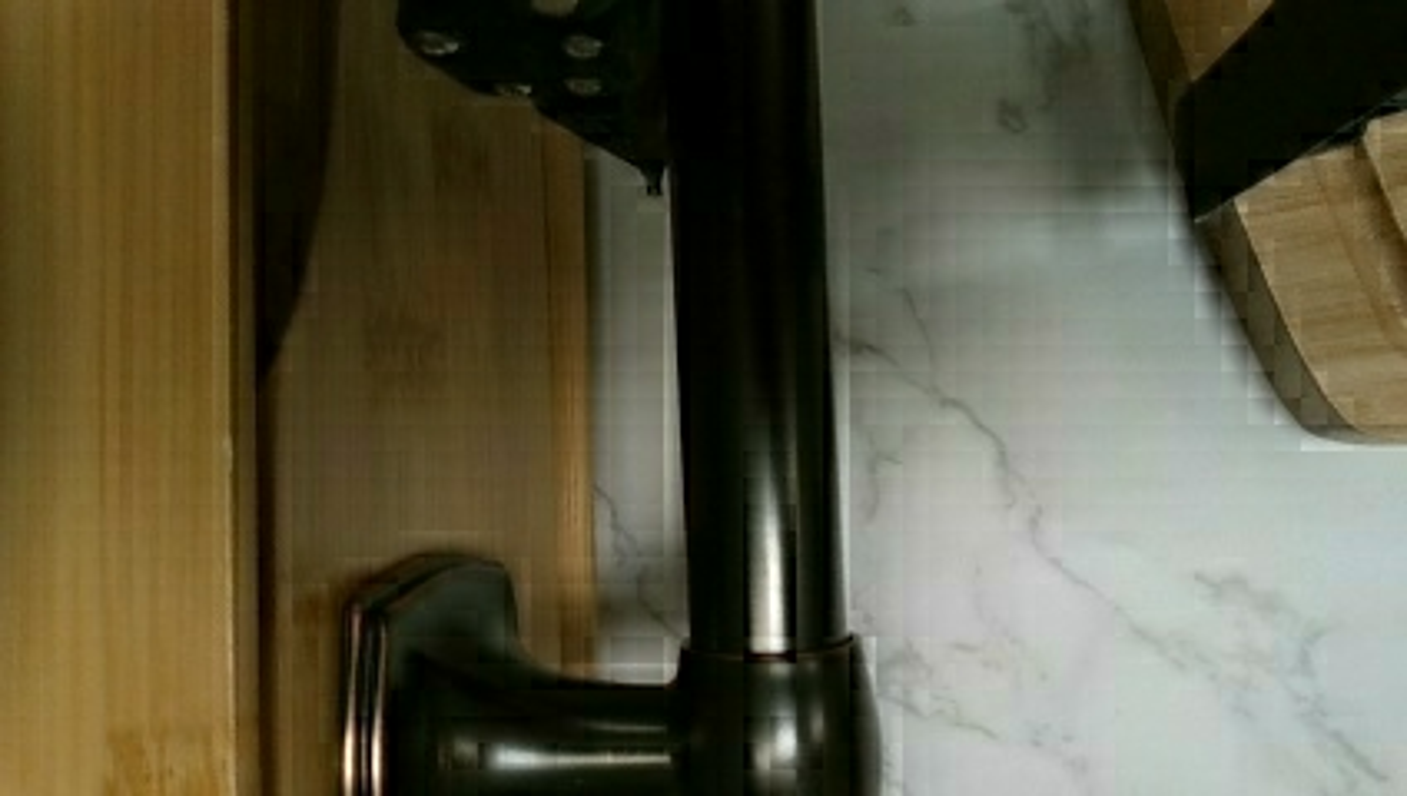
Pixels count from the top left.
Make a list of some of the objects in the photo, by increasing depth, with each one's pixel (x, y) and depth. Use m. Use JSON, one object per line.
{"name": "wooden board", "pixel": [127, 588], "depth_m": 0.099}
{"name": "light wooden box", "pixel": [293, 313], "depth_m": 0.119}
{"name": "dark bronze metal handle", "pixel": [771, 691], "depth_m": 0.131}
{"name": "wooden board", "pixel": [426, 393], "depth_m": 0.153}
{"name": "wooden board", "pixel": [1312, 257], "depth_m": 0.192}

